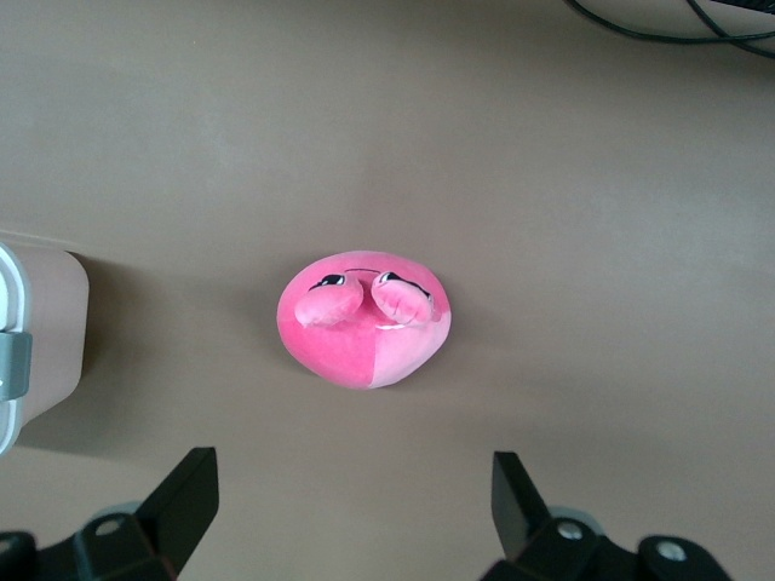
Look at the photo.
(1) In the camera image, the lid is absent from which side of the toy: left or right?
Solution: Right.
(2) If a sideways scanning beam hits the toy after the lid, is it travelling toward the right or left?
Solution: Right.
